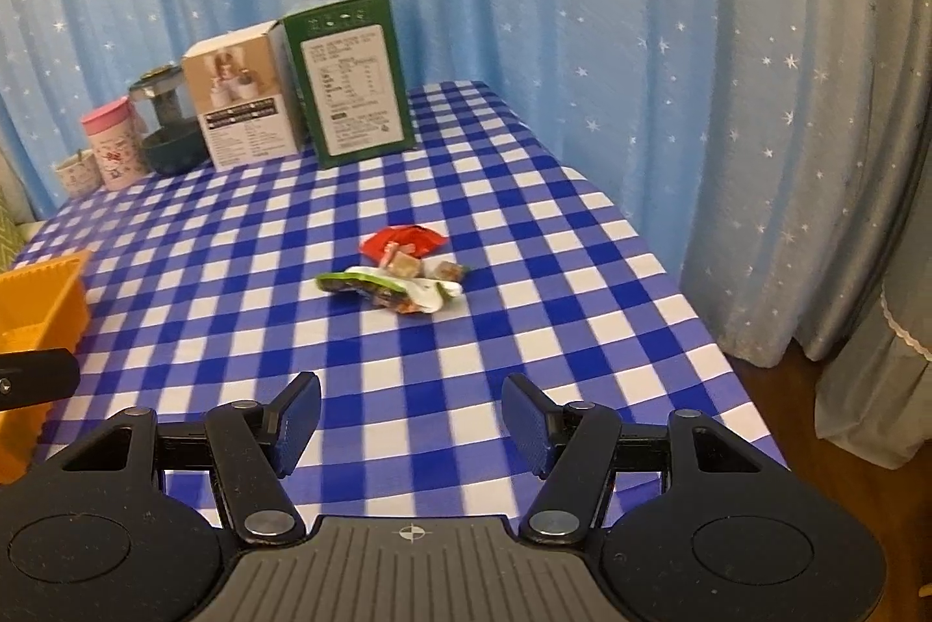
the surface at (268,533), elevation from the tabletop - 202 mm.
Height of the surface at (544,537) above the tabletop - 196 mm.
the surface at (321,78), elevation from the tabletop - 116 mm.
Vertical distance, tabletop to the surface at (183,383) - 0 mm.
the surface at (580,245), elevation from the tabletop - 0 mm.
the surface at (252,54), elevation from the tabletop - 152 mm.
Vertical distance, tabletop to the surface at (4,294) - 50 mm.
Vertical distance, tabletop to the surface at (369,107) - 67 mm.
